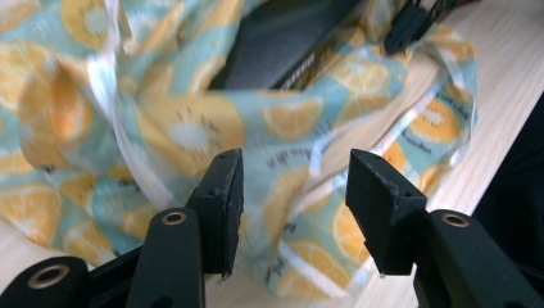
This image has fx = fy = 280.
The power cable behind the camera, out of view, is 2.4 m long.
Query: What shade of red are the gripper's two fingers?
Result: They aren't red; they're black.
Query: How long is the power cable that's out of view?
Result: 2.4 m
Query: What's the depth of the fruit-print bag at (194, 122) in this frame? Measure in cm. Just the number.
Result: 14.1
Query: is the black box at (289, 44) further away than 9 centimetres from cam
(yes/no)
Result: yes
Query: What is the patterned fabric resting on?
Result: The fabric is resting on a light wood-look surface.
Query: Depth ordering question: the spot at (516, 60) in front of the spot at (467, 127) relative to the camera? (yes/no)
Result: no
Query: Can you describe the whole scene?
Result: A crumpled pale blue fabric item with a yellow and orange fruit print and white trim lies on a light wood-look surface. A dark object sits among its folds near the top, and two black gripper fingers reach in from the bottom. A dark area fills the right edge.
